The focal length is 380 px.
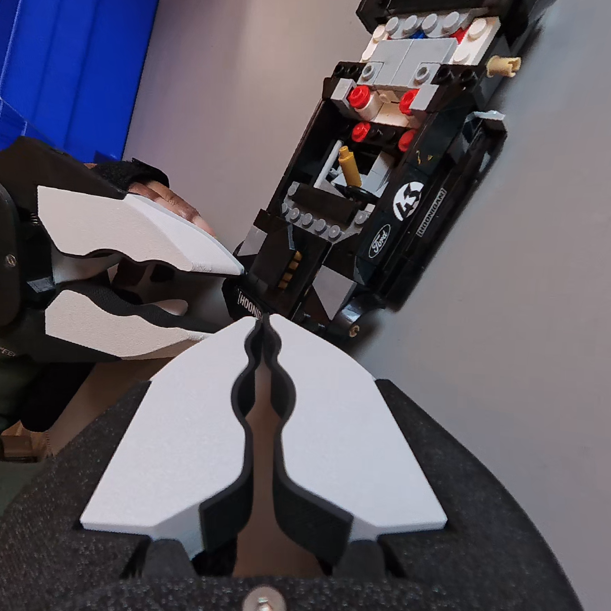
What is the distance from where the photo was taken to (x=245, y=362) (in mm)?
100

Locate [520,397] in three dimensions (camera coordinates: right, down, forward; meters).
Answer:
(0.063, 0.028, 0.119)

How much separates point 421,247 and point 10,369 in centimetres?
35.2

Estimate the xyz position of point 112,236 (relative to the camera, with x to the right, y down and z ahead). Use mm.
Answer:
(-82, -28, 156)

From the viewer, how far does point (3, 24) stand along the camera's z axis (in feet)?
1.457

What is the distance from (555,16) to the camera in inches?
5.73

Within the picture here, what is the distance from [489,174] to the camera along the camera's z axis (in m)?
0.144

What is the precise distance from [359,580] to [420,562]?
1.2 cm

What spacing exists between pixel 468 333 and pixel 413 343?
0.060ft

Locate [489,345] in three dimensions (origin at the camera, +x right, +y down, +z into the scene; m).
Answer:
(0.058, 0.014, 0.128)

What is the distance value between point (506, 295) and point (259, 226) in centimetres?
9.8

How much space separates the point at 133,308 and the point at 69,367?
187 mm

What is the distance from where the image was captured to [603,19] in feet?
0.446

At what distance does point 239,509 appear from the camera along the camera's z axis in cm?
6.8

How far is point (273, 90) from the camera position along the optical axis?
0.235 meters

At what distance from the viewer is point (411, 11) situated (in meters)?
0.150

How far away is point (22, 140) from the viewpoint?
152 mm
